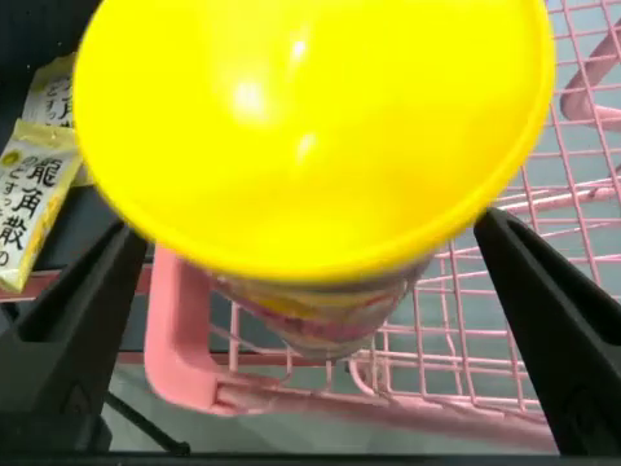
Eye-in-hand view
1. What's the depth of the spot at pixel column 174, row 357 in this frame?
0.134 m.
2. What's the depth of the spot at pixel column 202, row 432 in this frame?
0.854 m.
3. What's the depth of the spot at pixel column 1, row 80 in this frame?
0.564 m.
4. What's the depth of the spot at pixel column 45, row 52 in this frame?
0.524 m.
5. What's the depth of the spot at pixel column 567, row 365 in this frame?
0.084 m.
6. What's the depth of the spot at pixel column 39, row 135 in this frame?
0.484 m.
